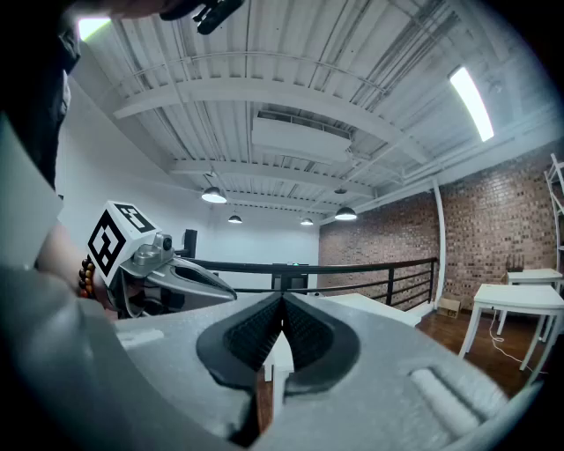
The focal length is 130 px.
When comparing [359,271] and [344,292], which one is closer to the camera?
[359,271]

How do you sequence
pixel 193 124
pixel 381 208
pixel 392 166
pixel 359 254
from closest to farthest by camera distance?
pixel 193 124, pixel 392 166, pixel 381 208, pixel 359 254

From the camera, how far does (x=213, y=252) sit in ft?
17.70

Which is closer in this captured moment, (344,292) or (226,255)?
(344,292)

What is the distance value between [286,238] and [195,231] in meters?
4.51

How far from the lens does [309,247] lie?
644.4 cm

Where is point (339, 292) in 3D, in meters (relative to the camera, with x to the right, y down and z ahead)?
(2.203, 2.588, 4.674)

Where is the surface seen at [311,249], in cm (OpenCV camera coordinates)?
(139.7, 118.5, 645.7)

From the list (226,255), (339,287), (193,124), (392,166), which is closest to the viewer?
(339,287)

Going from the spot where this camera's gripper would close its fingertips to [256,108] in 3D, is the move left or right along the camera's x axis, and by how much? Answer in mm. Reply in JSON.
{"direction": "left", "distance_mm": 363}

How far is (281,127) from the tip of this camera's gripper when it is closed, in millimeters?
1946

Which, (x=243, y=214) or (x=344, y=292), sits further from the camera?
(x=243, y=214)

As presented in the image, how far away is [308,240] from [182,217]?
5.35 meters

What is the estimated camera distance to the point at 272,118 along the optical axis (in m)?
1.51

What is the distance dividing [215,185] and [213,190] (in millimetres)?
2067

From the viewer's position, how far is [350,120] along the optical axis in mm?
1329

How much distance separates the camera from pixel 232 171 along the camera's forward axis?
275.6 cm

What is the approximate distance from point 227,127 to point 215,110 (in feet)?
1.22

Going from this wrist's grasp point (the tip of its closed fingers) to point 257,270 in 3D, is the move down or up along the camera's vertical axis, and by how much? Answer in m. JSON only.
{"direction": "down", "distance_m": 0.327}

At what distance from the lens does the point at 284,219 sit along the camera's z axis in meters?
6.29

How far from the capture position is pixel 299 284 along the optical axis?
660.6cm

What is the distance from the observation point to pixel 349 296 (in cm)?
95.2

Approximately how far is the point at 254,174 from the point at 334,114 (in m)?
2.02

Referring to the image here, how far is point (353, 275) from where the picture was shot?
4105 millimetres

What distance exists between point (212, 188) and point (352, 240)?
4.55 metres

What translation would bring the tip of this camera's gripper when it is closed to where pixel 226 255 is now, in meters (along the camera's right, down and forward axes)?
(-2.479, 1.277, 5.453)

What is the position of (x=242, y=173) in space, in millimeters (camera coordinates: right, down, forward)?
(-903, -1179, 2797)
